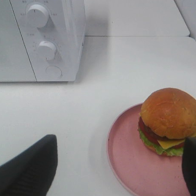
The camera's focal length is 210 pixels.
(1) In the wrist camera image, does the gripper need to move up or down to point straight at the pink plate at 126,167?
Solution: down
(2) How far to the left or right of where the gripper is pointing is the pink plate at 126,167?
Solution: right: 0.011 meters
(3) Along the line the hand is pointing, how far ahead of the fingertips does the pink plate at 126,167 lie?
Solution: 0.205 meters
